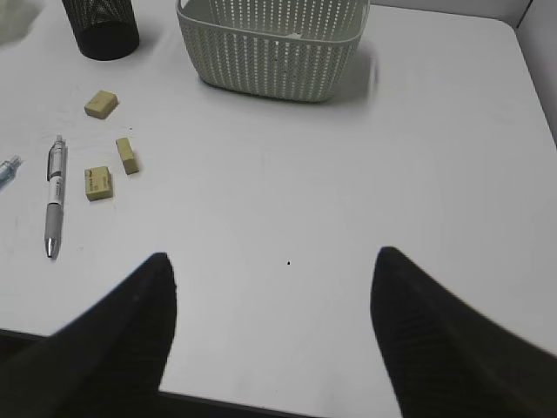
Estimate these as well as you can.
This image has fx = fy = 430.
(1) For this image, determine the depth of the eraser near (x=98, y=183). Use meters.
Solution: Roughly 0.406 meters.
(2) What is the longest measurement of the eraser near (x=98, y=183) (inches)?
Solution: Looks like 1.3 inches.
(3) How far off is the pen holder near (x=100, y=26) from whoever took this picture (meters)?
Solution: I'd say 0.512 meters.
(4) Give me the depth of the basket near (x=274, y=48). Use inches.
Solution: Approximately 17.4 inches.
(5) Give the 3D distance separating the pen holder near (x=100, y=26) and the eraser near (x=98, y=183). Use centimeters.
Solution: Best guess: 22.0 centimeters.
